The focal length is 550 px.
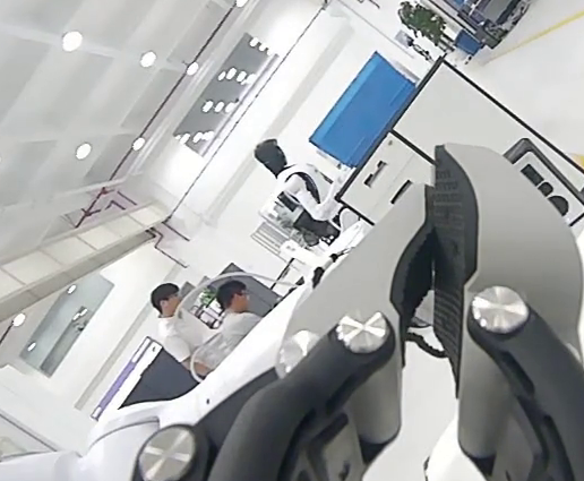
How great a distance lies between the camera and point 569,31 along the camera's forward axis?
421.2 cm

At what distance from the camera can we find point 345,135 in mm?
2204

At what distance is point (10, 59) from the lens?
4853 millimetres

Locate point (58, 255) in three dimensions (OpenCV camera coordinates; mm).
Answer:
(-2774, 173, 7192)

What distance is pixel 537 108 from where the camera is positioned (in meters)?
3.815

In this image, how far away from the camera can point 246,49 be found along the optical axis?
698.1cm

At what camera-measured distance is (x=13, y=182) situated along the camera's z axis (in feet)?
20.294

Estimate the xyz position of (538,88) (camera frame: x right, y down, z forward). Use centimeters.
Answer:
(204.7, -124.1, 408.4)

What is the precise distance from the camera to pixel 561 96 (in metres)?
3.490

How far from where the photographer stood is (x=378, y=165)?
6.881ft

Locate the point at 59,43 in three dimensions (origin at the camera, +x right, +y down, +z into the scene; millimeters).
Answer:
(-2106, -1803, 5211)

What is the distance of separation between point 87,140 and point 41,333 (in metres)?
2.435

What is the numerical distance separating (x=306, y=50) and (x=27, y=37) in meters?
3.212

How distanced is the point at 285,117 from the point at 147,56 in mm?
1758

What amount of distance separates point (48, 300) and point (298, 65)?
13.865 ft

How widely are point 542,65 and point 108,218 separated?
558.6 cm

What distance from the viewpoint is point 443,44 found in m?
6.510
